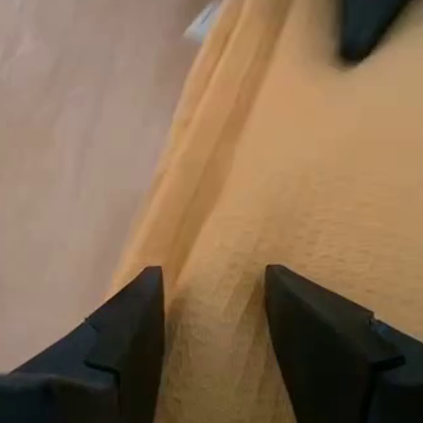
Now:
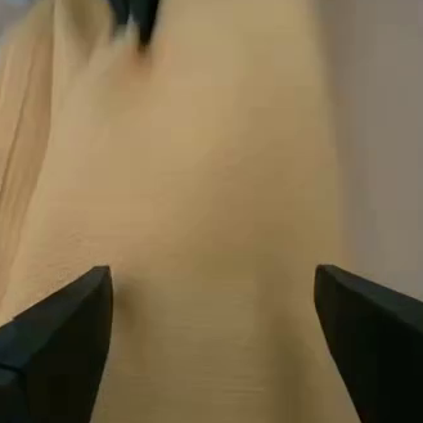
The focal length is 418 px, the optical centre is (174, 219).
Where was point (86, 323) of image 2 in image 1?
on the gripper
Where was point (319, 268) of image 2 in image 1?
on the gripper
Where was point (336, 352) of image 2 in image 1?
on the gripper
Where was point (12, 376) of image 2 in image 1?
on the gripper
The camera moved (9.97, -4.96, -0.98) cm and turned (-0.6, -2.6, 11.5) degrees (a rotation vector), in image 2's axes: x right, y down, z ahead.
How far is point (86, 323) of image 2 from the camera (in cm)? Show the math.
Same point in image 1: it moves with the camera, so can't triangulate
Estimated depth ≈ 8.4 cm
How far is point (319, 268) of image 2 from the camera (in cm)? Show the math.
Same point in image 1: it moves with the camera, so can't triangulate
Estimated depth ≈ 10.5 cm
